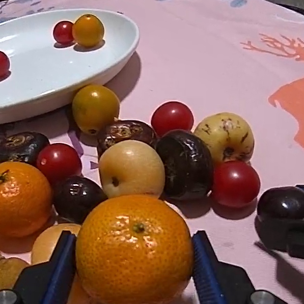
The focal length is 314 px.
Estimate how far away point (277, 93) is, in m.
0.273
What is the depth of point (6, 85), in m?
0.304
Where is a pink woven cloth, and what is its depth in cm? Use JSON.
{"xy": [214, 56], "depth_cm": 33.2}
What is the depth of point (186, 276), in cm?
10.9
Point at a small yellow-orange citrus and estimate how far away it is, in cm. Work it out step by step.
Position in the image: (95, 108)
Opposite edges: (74, 121), (115, 93)
Span in pixels = sqrt((115 - 74)**2 + (121 - 93)**2) = 50 px
True span ~ 3.7 cm
Depth = focal length * true span / span in pixels = 314 * 3.7 / 50 = 23.2 cm
